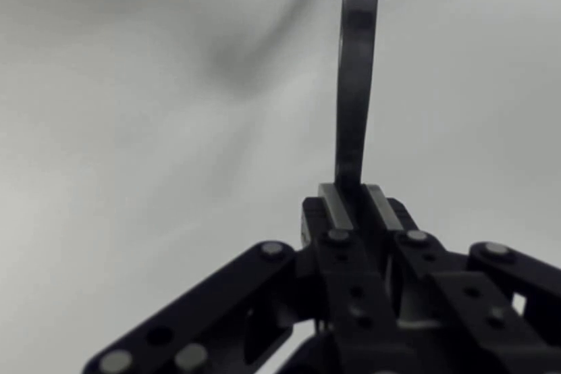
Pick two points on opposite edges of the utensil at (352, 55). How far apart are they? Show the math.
Real size ~ 1.1 cm
Edge pixels: (339, 54), (373, 57)
Size in the image = sqrt((373 - 339)**2 + (57 - 54)**2) = 34 px
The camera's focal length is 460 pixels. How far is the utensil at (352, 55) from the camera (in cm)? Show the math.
Distance from the camera = focal length * real size / size in the image = 460 * 1.1 / 34 = 14.9 cm
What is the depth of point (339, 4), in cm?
16.4
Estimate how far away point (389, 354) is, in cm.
7.7
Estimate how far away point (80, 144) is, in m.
0.165
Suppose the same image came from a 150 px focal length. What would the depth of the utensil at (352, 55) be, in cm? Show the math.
Distance from the camera = focal length * real size / size in the image = 150 * 1.1 / 34 = 4.9 cm
